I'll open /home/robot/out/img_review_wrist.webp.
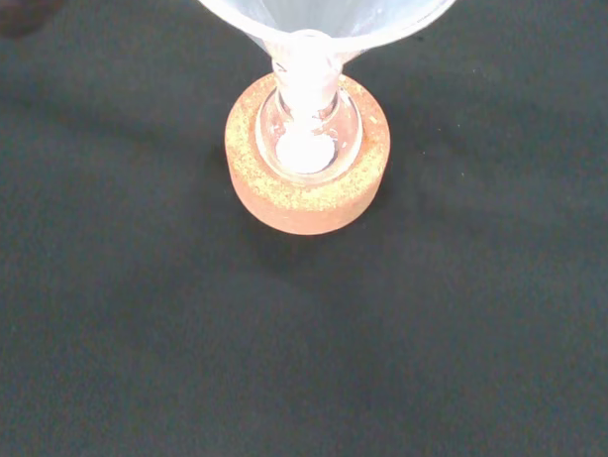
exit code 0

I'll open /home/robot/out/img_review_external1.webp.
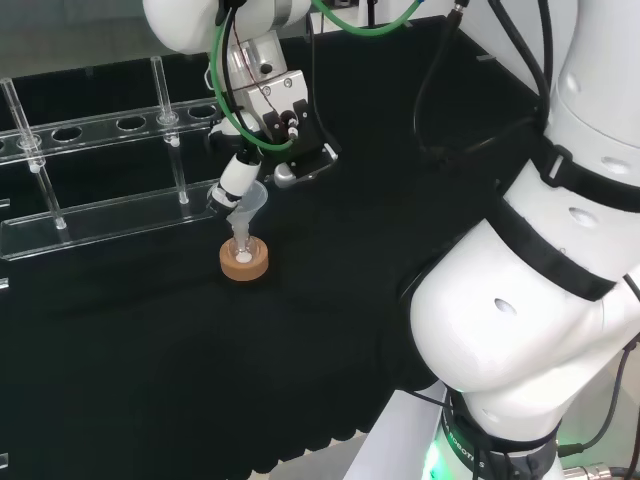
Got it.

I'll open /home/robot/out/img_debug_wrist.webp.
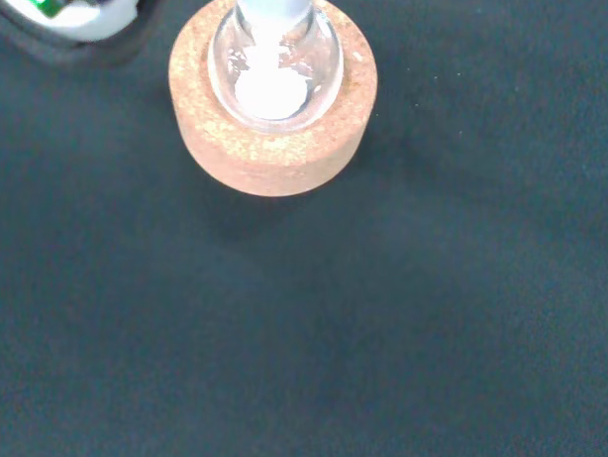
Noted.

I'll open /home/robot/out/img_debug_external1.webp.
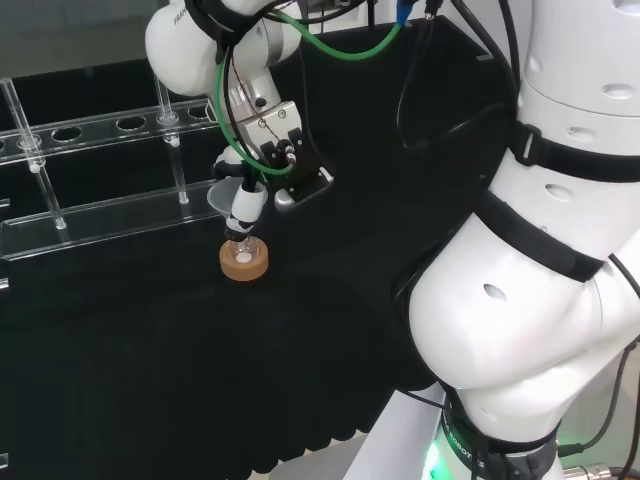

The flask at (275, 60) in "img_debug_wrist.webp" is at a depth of 208 millimetres.
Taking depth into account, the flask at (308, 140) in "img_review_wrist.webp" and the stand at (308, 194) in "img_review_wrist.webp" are 25 millimetres apart.
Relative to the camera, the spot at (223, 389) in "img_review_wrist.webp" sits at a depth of 268 millimetres.
